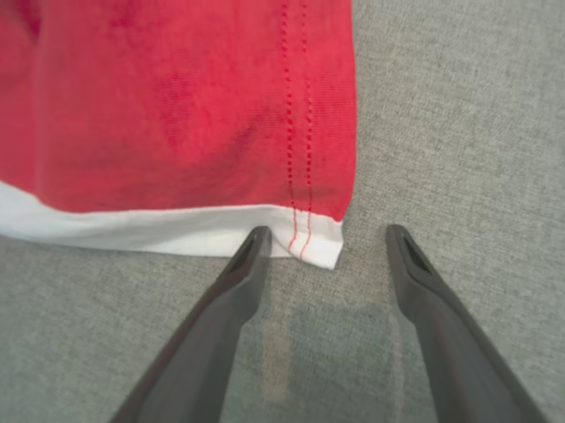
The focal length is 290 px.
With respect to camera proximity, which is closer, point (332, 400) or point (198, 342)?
point (198, 342)

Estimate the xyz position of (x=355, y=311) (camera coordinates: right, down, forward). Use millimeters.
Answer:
(25, 34, 96)

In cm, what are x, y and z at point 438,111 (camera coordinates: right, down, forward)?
(6.0, -3.9, 10.6)

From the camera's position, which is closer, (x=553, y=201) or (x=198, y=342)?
(x=198, y=342)

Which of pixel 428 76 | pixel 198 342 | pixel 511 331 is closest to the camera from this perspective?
pixel 198 342

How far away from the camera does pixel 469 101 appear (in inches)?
4.14

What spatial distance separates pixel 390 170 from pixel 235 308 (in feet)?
0.23

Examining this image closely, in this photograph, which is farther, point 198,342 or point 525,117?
point 525,117

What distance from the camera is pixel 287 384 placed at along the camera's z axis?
0.317ft

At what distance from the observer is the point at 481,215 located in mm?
95

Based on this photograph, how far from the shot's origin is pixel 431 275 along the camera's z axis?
0.08m

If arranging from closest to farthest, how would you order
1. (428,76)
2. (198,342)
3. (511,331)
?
(198,342), (511,331), (428,76)

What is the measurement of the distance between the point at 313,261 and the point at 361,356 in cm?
3.5

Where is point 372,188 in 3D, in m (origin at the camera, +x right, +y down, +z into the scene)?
(0.033, -0.009, 0.103)

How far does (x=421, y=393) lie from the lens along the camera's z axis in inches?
3.47

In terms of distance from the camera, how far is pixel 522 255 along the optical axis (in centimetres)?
9.0

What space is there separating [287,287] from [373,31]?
0.11m

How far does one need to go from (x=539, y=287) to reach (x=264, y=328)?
0.09 meters

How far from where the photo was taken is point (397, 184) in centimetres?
10.2

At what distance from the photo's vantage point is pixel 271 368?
99 millimetres

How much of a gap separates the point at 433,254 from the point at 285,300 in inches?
2.11

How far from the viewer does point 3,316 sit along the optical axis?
12.3 centimetres

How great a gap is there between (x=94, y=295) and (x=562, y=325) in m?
0.17
